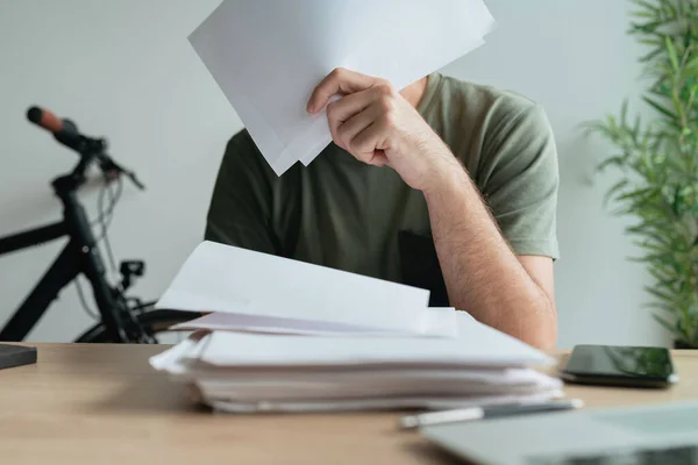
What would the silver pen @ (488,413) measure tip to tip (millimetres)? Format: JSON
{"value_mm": 129}
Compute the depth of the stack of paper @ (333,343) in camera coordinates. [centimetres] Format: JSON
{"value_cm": 83.5}
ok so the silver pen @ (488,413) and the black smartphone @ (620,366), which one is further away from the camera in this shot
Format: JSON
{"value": "black smartphone"}
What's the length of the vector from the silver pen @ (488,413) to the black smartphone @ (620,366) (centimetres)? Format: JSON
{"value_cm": 21.2}
